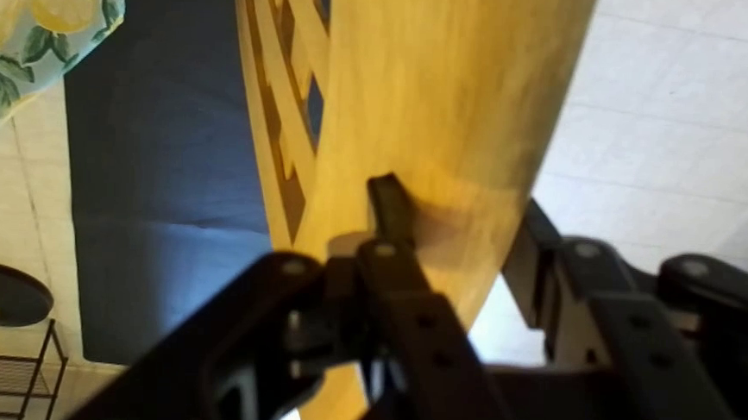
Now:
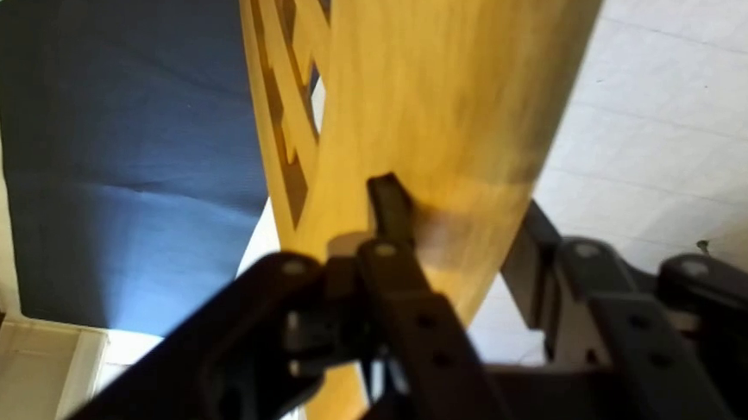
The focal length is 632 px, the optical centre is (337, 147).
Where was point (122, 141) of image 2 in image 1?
[189, 178]
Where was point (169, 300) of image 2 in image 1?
hidden
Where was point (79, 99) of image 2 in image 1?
[148, 139]
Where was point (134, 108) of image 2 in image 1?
[201, 144]
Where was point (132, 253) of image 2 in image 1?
[195, 291]
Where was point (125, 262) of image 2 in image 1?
[187, 300]
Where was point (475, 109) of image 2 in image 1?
moved
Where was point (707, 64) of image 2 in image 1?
out of view
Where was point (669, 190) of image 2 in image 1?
[745, 201]
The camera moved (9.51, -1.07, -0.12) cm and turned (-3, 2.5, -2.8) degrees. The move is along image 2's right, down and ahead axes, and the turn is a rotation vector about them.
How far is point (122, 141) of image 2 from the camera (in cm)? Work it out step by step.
In image 1: (189, 178)
Lens distortion: small
Without the rotation = (189, 178) rotated by (3, -2.5, 2.8) degrees = (159, 137)
Disparity in x = 159 − 122 = 37 px
Pixels from centre = 159 − 337 = -178 px
Depth = (focal length × move right − pixels from centre × move ahead) ÷ disparity = (632 × 9.51 − (-178) × (-0.12)) ÷ 37 = (6010.32 − 21.36) ÷ 37 = 5988.96 ÷ 37 = 161.9 cm
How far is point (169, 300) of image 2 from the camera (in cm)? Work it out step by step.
In image 1: hidden, so can't triangulate
Estimated depth ≈ 227.7 cm
